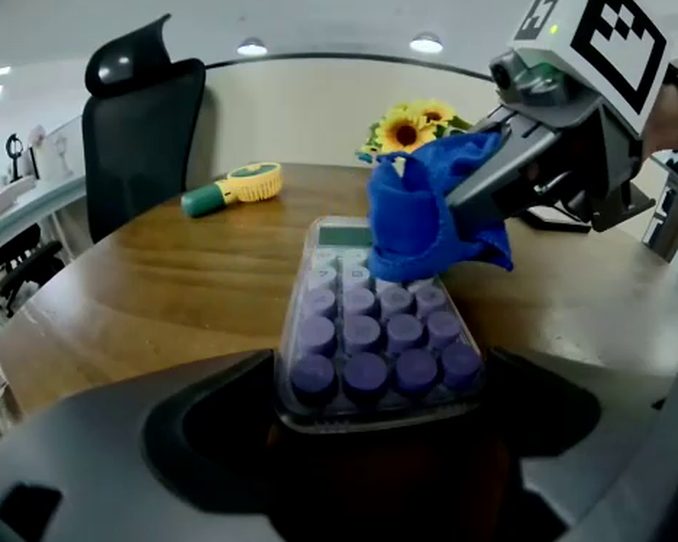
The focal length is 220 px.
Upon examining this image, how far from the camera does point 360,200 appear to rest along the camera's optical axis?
0.310 meters

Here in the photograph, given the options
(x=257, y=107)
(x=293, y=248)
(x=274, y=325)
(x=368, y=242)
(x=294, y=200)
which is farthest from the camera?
(x=257, y=107)

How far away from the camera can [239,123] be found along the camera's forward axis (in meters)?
0.495

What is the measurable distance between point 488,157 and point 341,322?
12.6 centimetres

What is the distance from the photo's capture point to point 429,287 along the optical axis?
0.115 metres

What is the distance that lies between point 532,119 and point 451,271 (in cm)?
13.4

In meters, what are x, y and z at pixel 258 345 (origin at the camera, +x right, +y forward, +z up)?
(-0.047, 0.126, -0.044)

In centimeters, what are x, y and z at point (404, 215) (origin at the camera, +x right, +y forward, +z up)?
(3.5, 11.1, 3.0)

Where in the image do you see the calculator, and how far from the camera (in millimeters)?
(370,326), 96 millimeters

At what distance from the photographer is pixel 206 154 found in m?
0.558

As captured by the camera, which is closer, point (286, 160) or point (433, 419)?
point (433, 419)

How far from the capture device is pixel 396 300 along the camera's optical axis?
109mm

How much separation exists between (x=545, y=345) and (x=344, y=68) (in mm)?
599

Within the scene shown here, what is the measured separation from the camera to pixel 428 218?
0.108m

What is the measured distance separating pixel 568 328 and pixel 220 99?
0.791m

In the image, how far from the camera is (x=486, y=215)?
105 mm

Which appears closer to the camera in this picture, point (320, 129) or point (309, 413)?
point (309, 413)

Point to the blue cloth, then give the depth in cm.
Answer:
(422, 218), 10.9 cm

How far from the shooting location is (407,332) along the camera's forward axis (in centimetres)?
9.3
